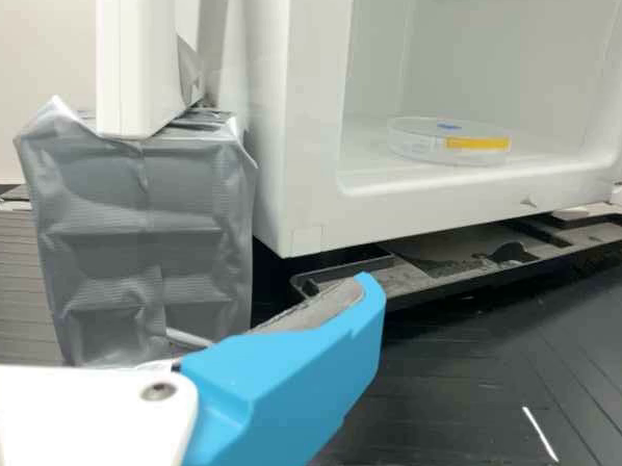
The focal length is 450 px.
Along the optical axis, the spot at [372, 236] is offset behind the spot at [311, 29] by 6 cm.
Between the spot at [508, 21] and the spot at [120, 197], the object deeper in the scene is the spot at [508, 21].
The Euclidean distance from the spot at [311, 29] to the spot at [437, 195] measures 13 cm.
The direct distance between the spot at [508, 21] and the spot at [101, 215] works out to 42 cm.
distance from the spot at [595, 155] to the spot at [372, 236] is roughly 23 cm
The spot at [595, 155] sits 37 cm from the camera.
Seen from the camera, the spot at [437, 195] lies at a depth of 28 cm.
